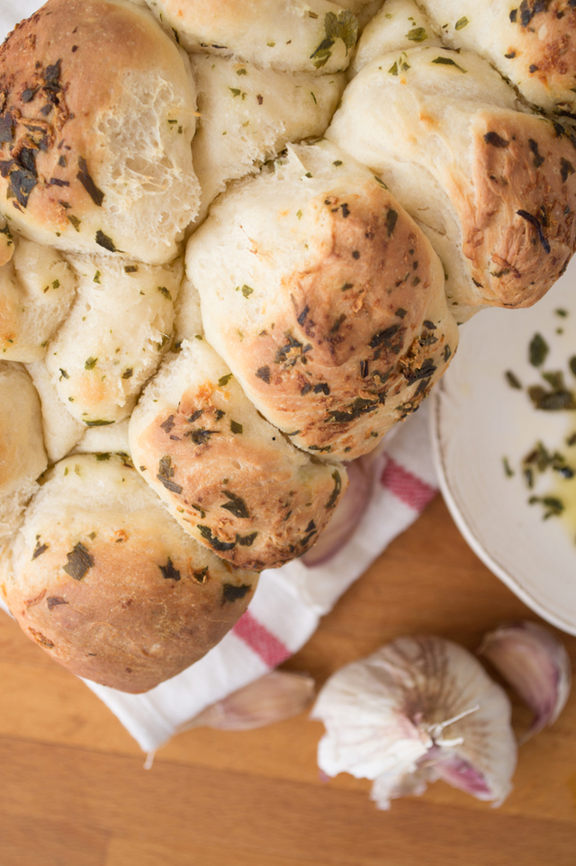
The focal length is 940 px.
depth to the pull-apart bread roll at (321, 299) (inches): 8.3
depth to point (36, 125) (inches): 8.2
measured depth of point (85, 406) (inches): 9.1
